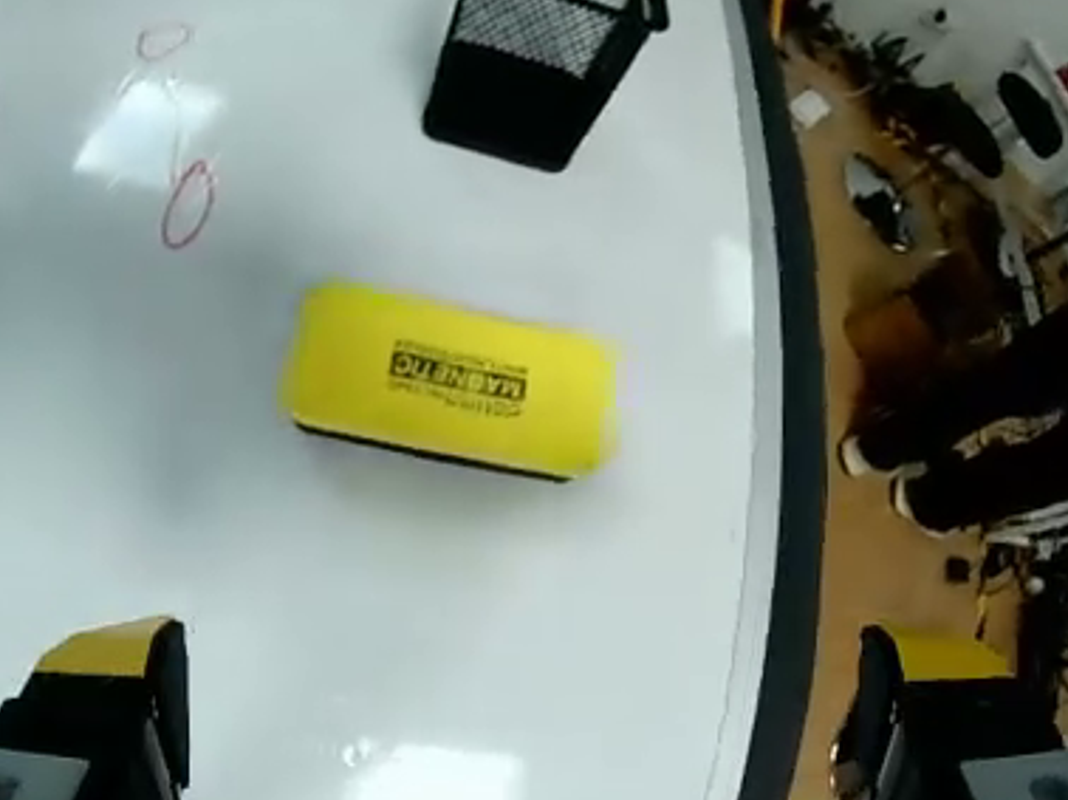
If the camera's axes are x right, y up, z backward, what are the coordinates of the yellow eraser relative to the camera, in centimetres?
(-4.3, 0.2, -18.9)
